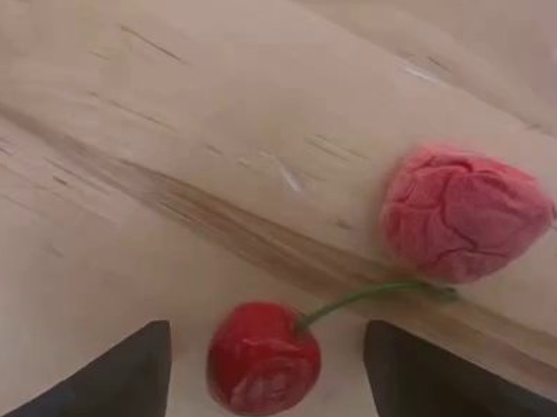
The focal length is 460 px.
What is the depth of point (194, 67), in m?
0.103
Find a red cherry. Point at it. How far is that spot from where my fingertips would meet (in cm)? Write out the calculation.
Where the fingertips would meet: pixel (276, 335), depth ≈ 10.9 cm
Red cherry: pixel (265, 359), depth ≈ 10.0 cm
Forward = object depth - fingertip depth = 10.0 - 10.9 = -0.9 cm
Right of the fingertips ≈ -0.3 cm
Down from the fingertips ≈ 0.4 cm
Distance = √(forward² + right² + down²) = √((-0.9)² + (-0.3)² + 0.4²) = 1.0 cm
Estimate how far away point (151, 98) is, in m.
0.104
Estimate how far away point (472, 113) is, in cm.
10.5
